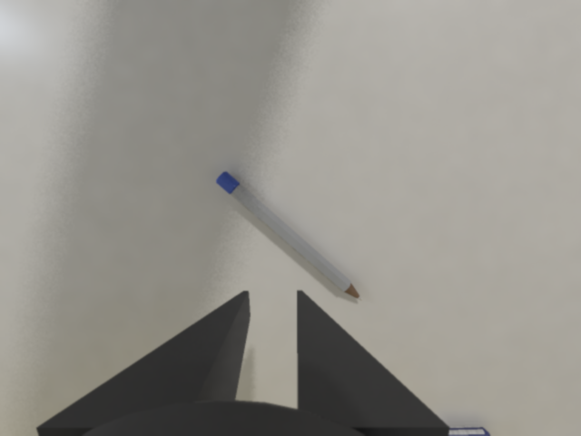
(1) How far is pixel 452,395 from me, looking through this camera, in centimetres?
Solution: 21.8
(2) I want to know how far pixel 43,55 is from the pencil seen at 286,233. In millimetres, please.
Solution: 182
